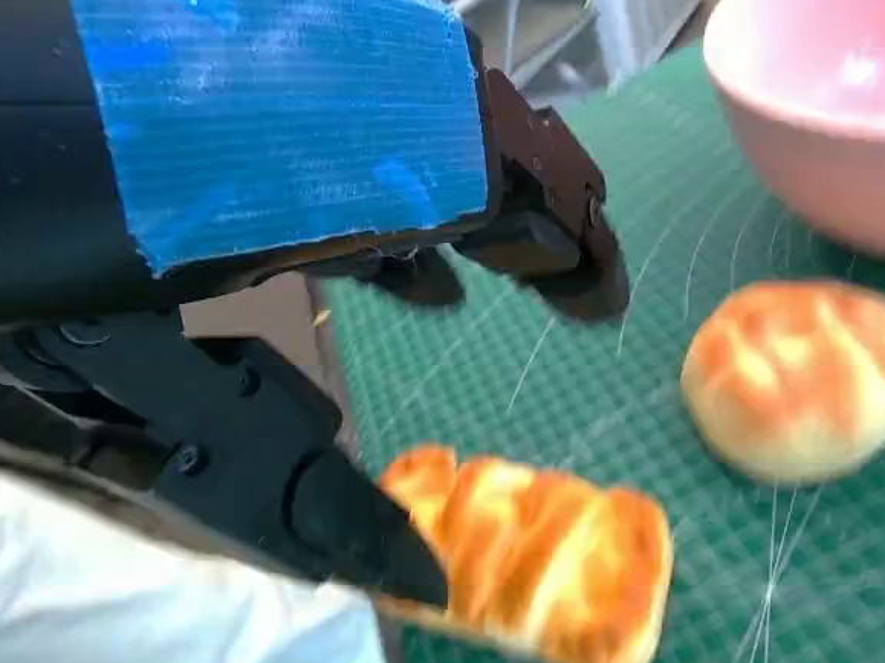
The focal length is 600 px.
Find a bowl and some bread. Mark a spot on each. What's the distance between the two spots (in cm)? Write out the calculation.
Bowl: pixel (836, 48), depth: about 30.0 cm
Bread: pixel (558, 561), depth: about 17.9 cm
Difference in the image plane: about 26.2 cm
Depth difference = 30.0 - 17.9 = 12.1 cm
Distance = sqrt(difference in the image plane^2 + depth difference^2) = sqrt(26.2^2 + 12.1^2) = 28.9 cm
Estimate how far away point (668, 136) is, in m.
0.389
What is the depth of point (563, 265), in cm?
14.0
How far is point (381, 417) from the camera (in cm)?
31.1
